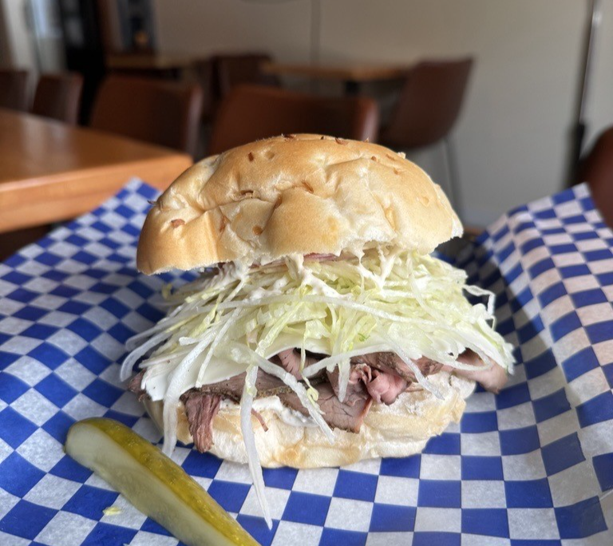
Grasp planning: width of the roast beef sandwich located at column 310, row 307?
A) 12.9 centimetres
B) 6.4 centimetres
Answer: A
What is the longest measurement of the bottom bun located at column 347, row 446?
A) 10.1 centimetres
B) 2.5 centimetres
C) 5.0 centimetres
D) 1.2 centimetres
Answer: A
What is the real-world size of the shredded lettuce located at column 313, row 322 at its longest?
A) 12.7 centimetres
B) 7.7 centimetres
Answer: A
Longest visible extent of the top bun located at column 294, row 204?
A) 2.3 centimetres
B) 1.1 centimetres
C) 4.8 centimetres
D) 10.0 centimetres
Answer: D
camera to the roast beef sandwich located at column 310, row 307 distance pls
A) 75.9 centimetres
B) 33.4 centimetres
C) 22.2 centimetres
D) 50.4 centimetres
Answer: B
